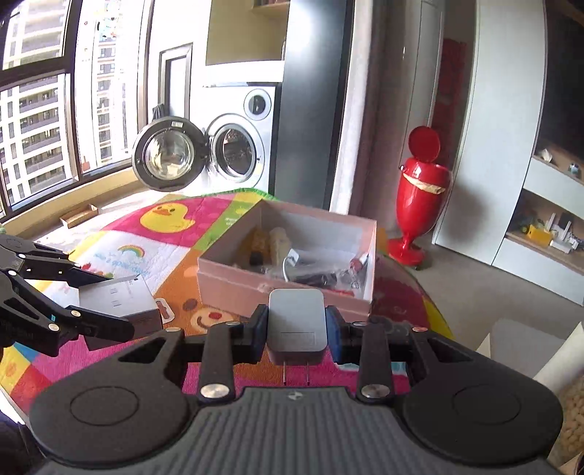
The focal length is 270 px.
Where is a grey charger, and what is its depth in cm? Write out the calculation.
Location: (296, 311)
Endpoints: (297, 288), (297, 365)
Apparent size = 365 − 288 = 77 px
Real size ≈ 3.6 cm
Distance = focal length × real size / apparent size = 270 × 3.6 / 77 = 12.6 cm
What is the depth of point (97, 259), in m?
0.366
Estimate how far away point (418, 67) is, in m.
1.062
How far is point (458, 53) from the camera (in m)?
1.172
